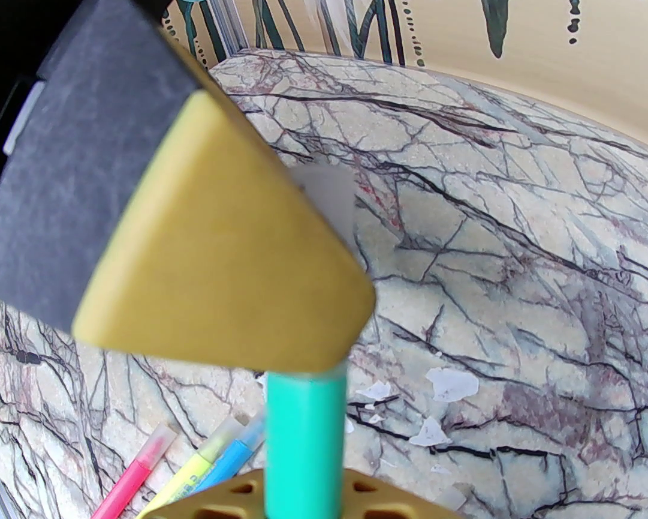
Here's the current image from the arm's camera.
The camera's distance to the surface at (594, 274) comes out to 268mm.
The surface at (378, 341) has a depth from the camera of 276mm.
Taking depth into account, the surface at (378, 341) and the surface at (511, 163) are 228mm apart.
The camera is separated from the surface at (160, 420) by 263mm.
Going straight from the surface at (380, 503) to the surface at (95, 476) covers 279mm.
